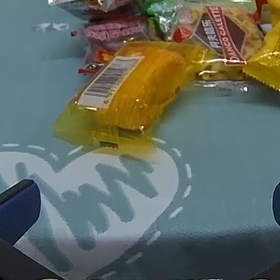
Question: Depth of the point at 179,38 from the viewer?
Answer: 30.5 cm

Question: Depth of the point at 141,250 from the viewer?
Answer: 17.2 cm

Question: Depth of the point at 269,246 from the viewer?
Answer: 17.3 cm

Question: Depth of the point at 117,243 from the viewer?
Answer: 17.4 cm

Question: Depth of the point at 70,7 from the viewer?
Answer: 32.6 cm

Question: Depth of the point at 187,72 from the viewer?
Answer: 27.5 cm

